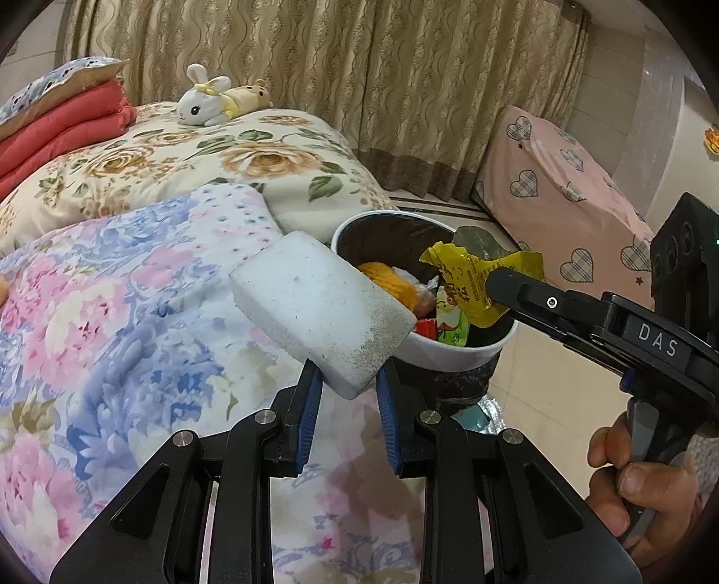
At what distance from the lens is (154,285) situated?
0.222 m

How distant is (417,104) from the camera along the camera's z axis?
4.255 feet

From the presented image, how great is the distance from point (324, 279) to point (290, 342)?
0.104ft

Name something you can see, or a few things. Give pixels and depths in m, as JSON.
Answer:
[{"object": "squashy foam block", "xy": [321, 307], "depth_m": 0.115}]

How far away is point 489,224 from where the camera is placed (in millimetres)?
1624

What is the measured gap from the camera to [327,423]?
16.8 centimetres

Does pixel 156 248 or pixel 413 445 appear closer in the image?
pixel 413 445

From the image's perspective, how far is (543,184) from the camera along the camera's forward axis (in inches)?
46.01

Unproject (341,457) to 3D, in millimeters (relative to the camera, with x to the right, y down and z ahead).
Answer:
(-3, 101, 153)

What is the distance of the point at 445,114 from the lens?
134.1cm

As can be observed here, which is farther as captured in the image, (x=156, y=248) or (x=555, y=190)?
(x=555, y=190)

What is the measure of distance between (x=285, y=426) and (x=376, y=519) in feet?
0.379

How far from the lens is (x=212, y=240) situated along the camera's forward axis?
281 millimetres

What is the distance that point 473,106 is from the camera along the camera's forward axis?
1277 millimetres

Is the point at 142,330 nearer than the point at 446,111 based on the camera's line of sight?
Yes

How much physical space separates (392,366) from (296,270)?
59mm

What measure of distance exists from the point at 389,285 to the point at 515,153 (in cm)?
165.9

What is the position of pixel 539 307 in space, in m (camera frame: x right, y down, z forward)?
(0.090, 0.006, 0.106)
